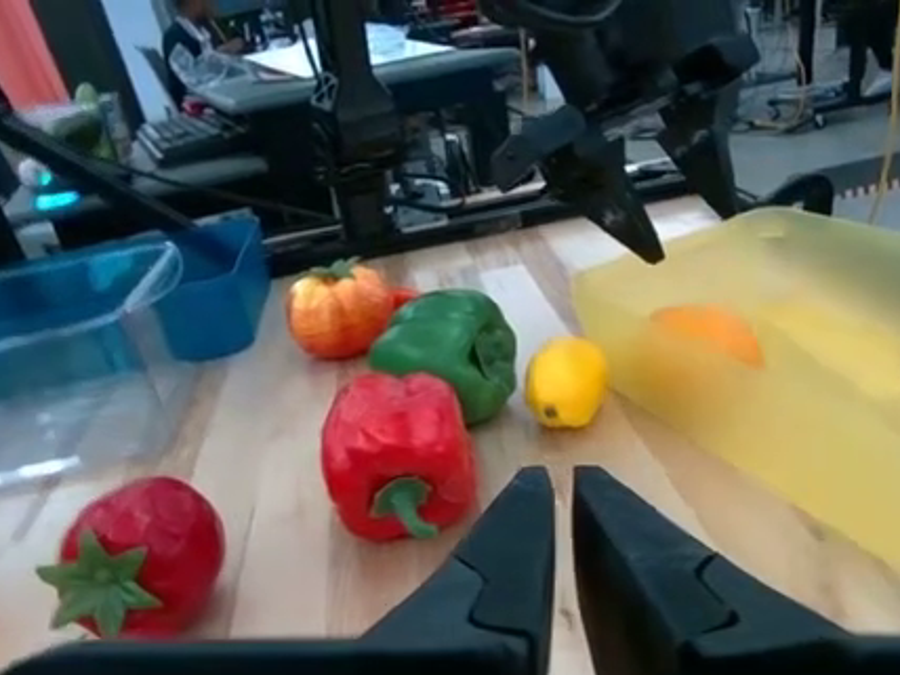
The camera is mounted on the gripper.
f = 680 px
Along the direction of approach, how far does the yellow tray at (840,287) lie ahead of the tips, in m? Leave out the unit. 0.366
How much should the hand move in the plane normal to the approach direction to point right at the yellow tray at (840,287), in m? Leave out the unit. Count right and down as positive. 0.224, 0.046
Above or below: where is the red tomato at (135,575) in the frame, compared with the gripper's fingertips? Below
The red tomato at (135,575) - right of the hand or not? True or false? False
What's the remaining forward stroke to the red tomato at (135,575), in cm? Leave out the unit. 13.3
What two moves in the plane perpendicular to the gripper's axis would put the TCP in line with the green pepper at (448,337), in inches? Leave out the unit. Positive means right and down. -1.5, 2.1
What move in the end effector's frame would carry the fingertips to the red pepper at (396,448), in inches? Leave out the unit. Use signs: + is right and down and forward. -2.2, 3.0, 7.0
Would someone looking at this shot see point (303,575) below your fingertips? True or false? True
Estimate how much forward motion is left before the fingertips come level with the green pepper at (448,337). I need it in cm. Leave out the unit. 27.3
